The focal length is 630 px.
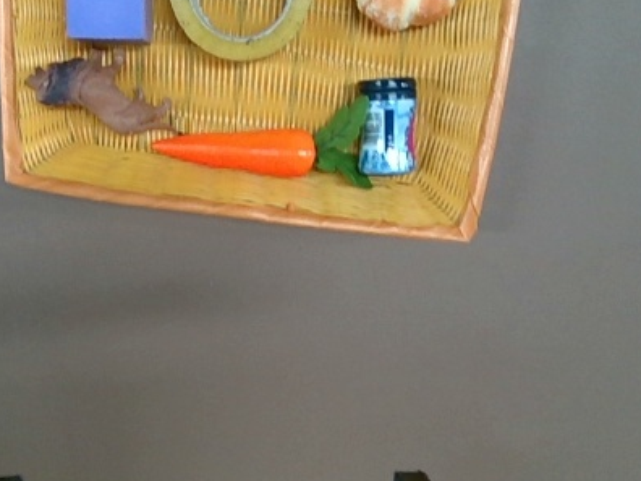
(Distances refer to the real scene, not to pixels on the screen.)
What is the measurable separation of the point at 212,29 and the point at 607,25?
0.34 metres

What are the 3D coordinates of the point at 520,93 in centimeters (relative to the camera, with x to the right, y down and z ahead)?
(17.5, -13.0, 57.7)

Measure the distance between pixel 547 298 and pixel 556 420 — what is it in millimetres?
131

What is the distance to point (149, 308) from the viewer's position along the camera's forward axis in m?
0.59

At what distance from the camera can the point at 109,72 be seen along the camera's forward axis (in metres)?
0.51

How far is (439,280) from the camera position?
0.61 metres

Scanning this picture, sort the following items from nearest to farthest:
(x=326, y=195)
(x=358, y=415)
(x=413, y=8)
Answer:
(x=413, y=8) → (x=326, y=195) → (x=358, y=415)

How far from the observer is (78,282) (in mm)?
579

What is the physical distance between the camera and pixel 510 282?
2.022 ft

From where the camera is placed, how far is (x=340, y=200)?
0.55 meters

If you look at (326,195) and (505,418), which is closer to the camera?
(326,195)

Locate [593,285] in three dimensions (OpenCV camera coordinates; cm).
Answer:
(25.7, 4.4, 62.3)

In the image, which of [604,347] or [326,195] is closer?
[326,195]

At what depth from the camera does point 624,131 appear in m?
0.59

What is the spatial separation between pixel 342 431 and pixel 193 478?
6.40 inches

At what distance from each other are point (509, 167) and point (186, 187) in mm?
292

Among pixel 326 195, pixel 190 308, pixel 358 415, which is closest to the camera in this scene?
pixel 326 195

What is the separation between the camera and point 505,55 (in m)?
0.51

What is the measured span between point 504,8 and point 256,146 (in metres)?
0.22

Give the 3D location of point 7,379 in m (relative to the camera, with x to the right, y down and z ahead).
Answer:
(-0.313, 0.140, 0.593)

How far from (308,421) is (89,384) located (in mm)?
223

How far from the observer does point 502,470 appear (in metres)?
0.66
